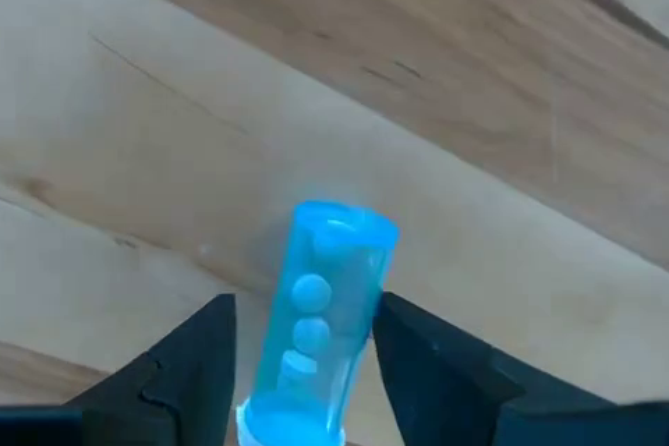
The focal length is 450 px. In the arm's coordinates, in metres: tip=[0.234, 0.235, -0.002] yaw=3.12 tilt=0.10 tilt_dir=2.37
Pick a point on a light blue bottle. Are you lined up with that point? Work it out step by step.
Light blue bottle: pixel (342, 239)
Spot straight below the gripper: (312, 310)
Gap right in the picture ≈ 0.006 m
Gap up in the picture ≈ 0.021 m
Picture right, in the arm's axes = (cos(yaw), sin(yaw)) = (cos(3.12), sin(3.12)) = (-1.000, 0.022)
Picture up, in the arm's axes = (-sin(yaw), cos(yaw)) = (-0.022, -1.000)
Move = gap right * picture right + gap up * picture up = 0.006 * (-1.000, 0.022) + 0.021 * (-0.022, -1.000) = (-0.006, -0.021) m
New position = tip + move = (0.234, 0.235) + (-0.006, -0.021) = (0.228, 0.214) m
Distance to move = sqrt((-0.006)^2 + (-0.021)^2) = 0.022 m
Lined up (within 0.02 m)? 0.022 >= 0.02, so no
